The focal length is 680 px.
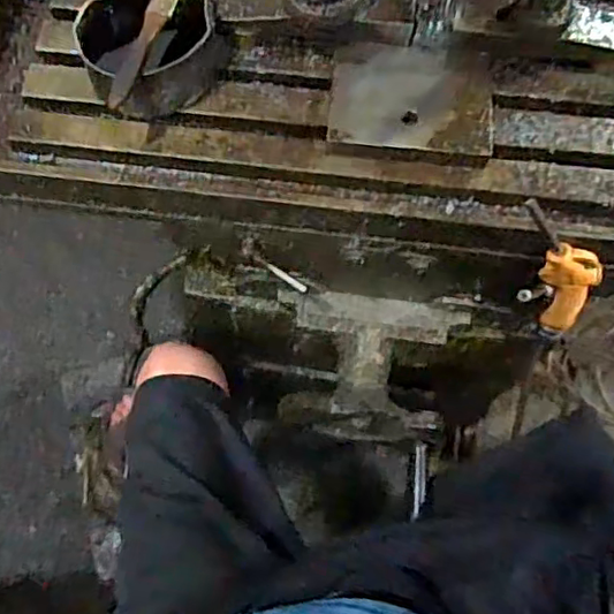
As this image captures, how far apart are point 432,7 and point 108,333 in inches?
41.31

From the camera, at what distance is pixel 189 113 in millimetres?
562

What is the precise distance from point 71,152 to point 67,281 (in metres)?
0.970

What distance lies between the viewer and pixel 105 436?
3.753 feet

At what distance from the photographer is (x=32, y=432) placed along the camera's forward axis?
129.8 centimetres

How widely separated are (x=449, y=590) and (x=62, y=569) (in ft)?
2.940

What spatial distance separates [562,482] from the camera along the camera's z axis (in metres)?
0.704

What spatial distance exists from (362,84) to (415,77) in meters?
0.044

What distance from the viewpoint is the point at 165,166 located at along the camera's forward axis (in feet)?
1.808

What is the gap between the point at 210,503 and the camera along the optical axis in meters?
0.629

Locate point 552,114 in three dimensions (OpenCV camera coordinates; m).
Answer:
(0.196, -0.159, 0.578)

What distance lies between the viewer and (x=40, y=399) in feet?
4.324

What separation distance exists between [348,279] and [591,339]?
95.0 centimetres

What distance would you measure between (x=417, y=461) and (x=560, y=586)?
0.530ft

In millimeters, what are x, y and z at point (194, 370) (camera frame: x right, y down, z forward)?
(-123, 65, 707)

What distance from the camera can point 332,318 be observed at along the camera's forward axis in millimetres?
695

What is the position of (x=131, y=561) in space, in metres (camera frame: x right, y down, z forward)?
(-0.163, 0.231, 0.614)

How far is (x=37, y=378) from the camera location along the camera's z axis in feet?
4.389
